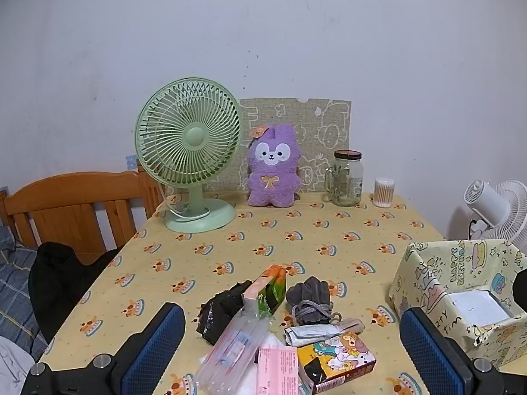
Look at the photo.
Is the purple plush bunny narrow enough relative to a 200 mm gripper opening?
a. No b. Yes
b.
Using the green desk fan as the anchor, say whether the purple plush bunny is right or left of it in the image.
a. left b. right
b.
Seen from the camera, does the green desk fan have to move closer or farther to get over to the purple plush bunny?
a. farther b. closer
a.
